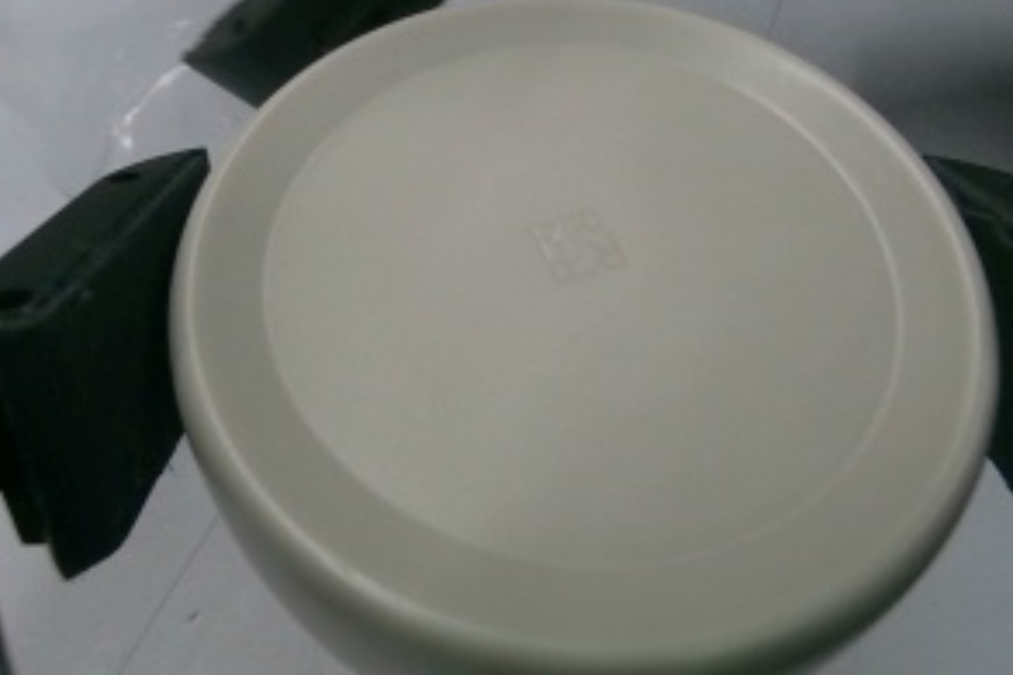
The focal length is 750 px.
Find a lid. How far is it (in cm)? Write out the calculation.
Position in the image: (586, 354)
Opposite edges: (174, 335), (990, 335)
Apparent size = 990 − 174 = 816 px
Physical size ≈ 7.7 cm
Distance = focal length × physical size ÷ apparent size = 750 × 7.7 ÷ 816 = 7.1 cm
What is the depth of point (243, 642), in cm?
17.5
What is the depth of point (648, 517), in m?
0.063
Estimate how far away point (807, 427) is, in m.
0.067
